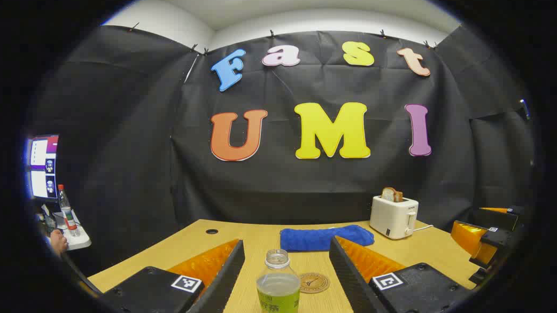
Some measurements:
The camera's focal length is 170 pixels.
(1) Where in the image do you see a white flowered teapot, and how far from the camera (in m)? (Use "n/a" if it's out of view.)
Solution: n/a
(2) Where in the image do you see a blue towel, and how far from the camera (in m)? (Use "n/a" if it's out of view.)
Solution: 325,237, 0.494 m
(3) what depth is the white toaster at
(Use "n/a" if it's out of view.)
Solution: The camera sees the white toaster at a depth of 0.445 m.
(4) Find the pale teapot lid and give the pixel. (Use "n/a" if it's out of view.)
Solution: n/a
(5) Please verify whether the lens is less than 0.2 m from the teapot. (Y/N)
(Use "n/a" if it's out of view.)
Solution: n/a
